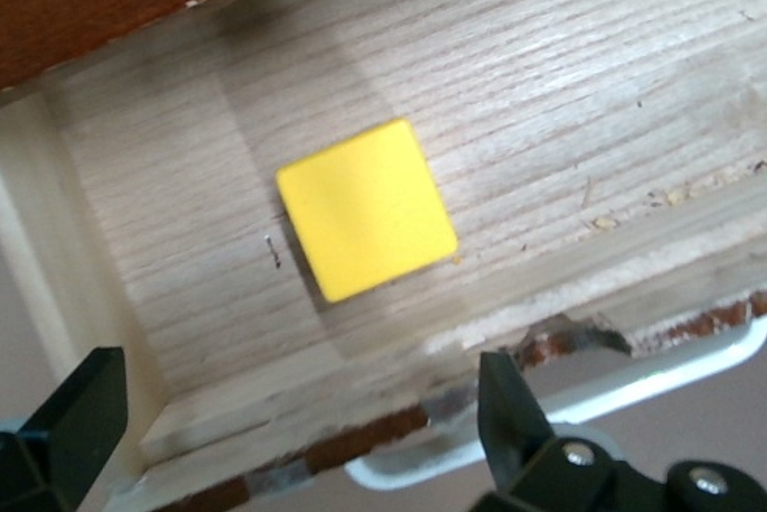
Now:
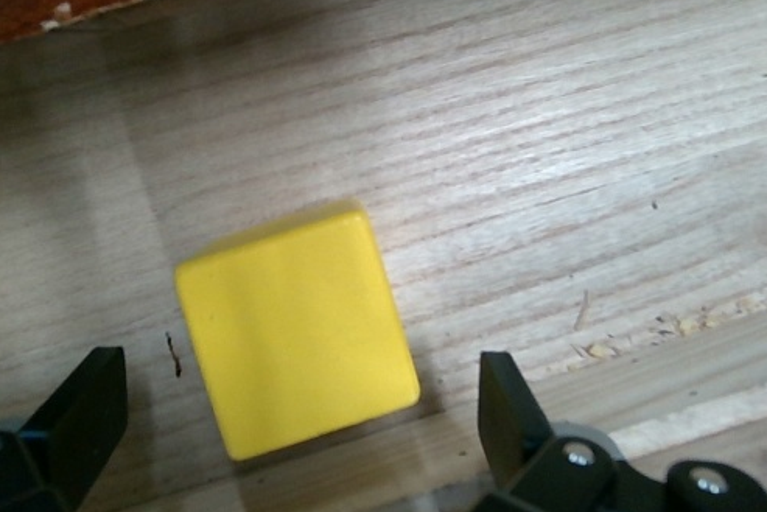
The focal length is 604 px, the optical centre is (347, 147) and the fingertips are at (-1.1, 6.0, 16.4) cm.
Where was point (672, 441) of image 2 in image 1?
[653, 272]
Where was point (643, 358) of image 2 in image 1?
[638, 226]
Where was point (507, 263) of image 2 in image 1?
[524, 160]
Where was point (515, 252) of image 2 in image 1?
[529, 151]
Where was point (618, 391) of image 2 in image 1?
[616, 246]
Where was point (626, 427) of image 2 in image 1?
[618, 264]
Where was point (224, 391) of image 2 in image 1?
[319, 253]
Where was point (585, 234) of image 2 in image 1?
[584, 132]
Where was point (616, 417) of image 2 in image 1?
[612, 261]
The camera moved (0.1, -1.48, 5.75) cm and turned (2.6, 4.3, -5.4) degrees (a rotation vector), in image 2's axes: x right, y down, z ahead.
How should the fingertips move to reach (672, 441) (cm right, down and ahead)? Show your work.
Match in image 1: (653, 272)
Lens distortion: small
With the camera's turn undone = (653, 272) rotated by (-2.6, -4.3, 5.4) degrees = (587, 322)
Disparity in y = 322 - 441 = -119 px
Pixels from centre = 322 - 147 = 175 px
Depth = (focal length * move down - pixels from centre * move ahead) / disparity = (604 * (-1.48) - 175 * 5.75) / (-119) = (-893.92 - 1006.25) / (-119) = -1900.17 / (-119) = 16.0 cm
Right of the camera = (x - centre x) * depth / focal length = (672 - 347) * 16.0 / 604 = 8.6 cm
Down from the camera = (y - centre y) * depth / focal length = (441 - 147) * 16.0 / 604 = 7.8 cm
From the fingertips = (right, down, depth) - fingertips = (8.6, 7.8, 16.0) - (-1.1, 6.0, 16.4) = (9.7, 1.8, -0.4) cm
Between the fingers? no
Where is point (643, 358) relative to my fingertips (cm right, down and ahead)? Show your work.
Match in image 1: (638, 226)
Lens distortion: small
With the camera's turn undone = (638, 226) rotated by (-2.6, -4.3, 5.4) degrees = (576, 275)
Disparity in y = 275 - 358 = -83 px
Pixels from centre = 275 - 147 = 128 px
Depth = (focal length * move down - pixels from centre * move ahead) / disparity = (604 * (-1.48) - 128 * 5.75) / (-83) = (-893.92 - 736) / (-83) = -1629.92 / (-83) = 19.6 cm
Right of the camera = (x - centre x) * depth / focal length = (643 - 347) * 19.6 / 604 = 9.6 cm
Down from the camera = (y - centre y) * depth / focal length = (358 - 147) * 19.6 / 604 = 6.8 cm
From the fingertips = (right, down, depth) - fingertips = (9.6, 6.8, 19.6) - (-1.1, 6.0, 16.4) = (10.7, 0.8, 3.2) cm
Between the fingers? no
